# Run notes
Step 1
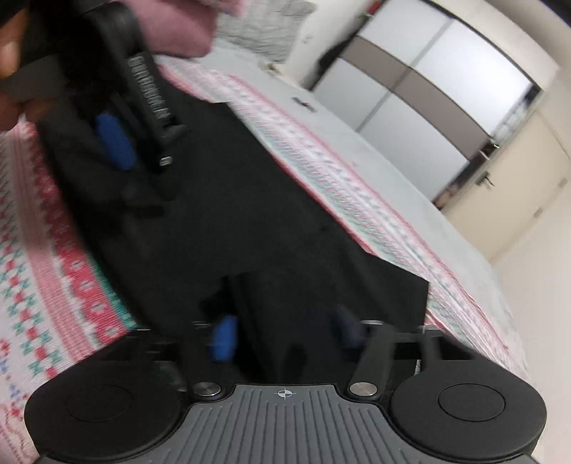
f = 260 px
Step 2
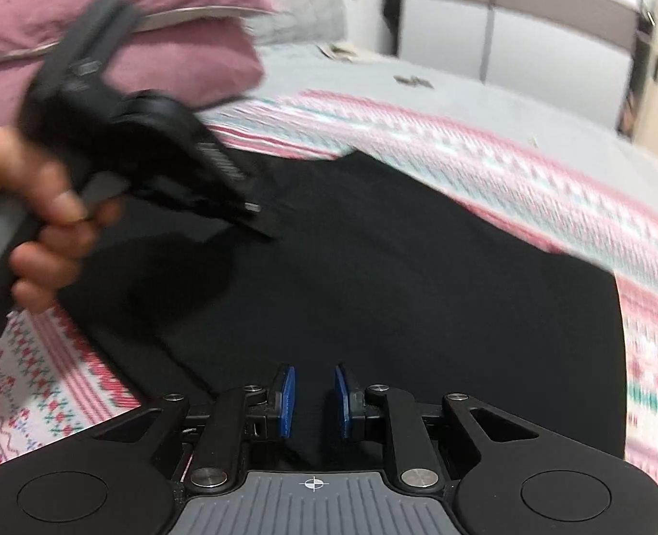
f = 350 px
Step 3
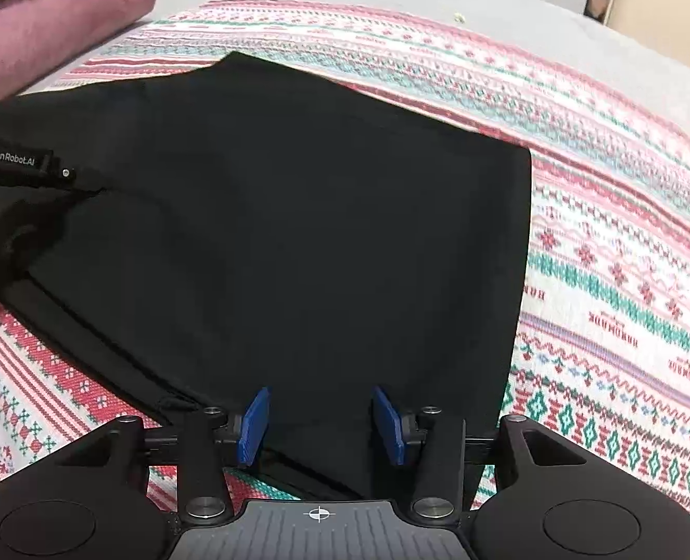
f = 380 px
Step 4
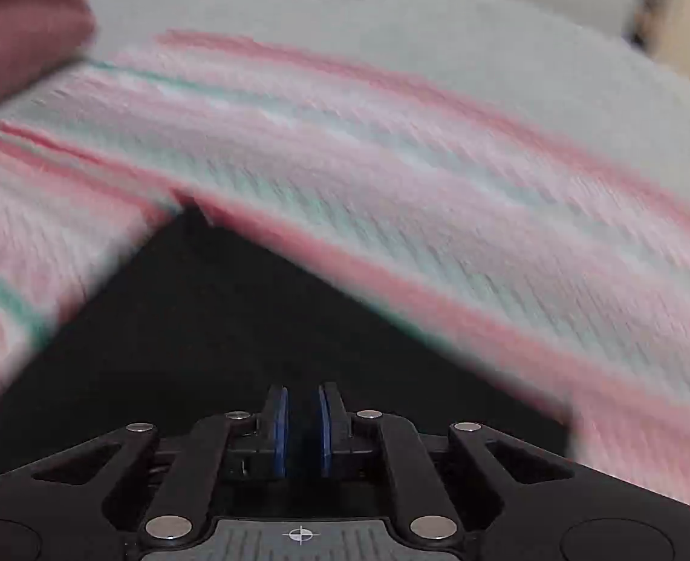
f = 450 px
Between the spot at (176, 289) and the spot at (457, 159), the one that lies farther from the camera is the spot at (457, 159).
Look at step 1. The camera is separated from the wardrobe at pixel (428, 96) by 160 centimeters.
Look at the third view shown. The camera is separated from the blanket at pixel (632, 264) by 21 centimeters.
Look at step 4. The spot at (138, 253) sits 26 centimeters from the camera.
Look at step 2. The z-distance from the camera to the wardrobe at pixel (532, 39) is 141 centimeters.
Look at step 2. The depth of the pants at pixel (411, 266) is 23 centimeters.
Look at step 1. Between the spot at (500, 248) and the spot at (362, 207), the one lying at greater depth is the spot at (500, 248).
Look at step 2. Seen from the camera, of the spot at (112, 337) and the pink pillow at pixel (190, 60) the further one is the pink pillow at pixel (190, 60).
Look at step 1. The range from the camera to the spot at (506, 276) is 165 centimeters.
